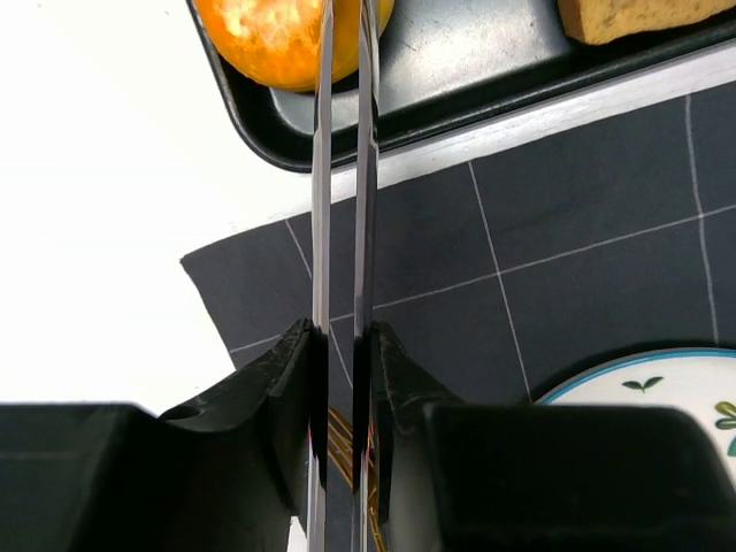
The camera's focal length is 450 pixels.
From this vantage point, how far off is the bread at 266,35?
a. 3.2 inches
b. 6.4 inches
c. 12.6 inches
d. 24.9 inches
b

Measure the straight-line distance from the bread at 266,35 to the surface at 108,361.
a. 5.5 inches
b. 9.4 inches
b

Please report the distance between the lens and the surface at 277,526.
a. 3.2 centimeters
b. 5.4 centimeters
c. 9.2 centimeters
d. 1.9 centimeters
c

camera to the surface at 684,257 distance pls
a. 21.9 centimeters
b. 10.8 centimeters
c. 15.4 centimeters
a

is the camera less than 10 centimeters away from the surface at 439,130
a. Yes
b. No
b

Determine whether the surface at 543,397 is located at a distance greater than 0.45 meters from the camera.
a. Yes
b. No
b

